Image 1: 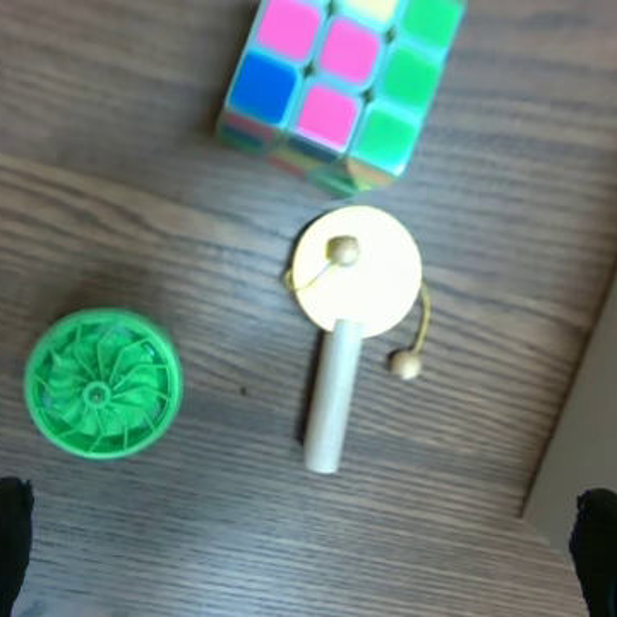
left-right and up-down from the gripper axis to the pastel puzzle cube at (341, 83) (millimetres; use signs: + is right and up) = +11, +61
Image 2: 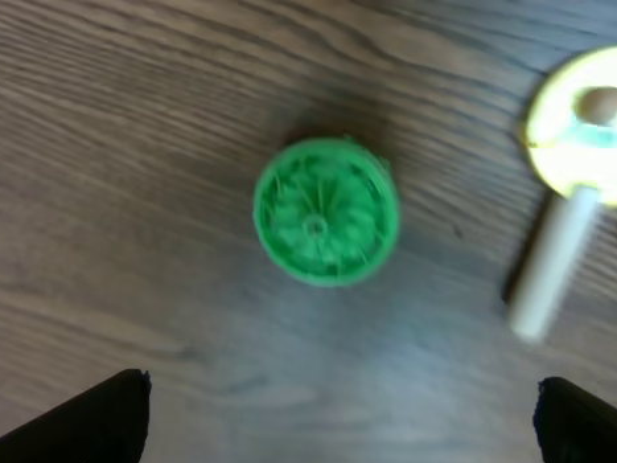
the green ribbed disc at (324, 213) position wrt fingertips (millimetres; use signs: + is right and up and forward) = -6, +16, +64
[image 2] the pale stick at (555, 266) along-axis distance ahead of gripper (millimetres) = 59
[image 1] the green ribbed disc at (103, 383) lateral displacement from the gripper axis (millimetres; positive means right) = -63
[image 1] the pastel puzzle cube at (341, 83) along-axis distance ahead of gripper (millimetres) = 98
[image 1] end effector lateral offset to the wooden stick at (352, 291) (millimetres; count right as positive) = +18
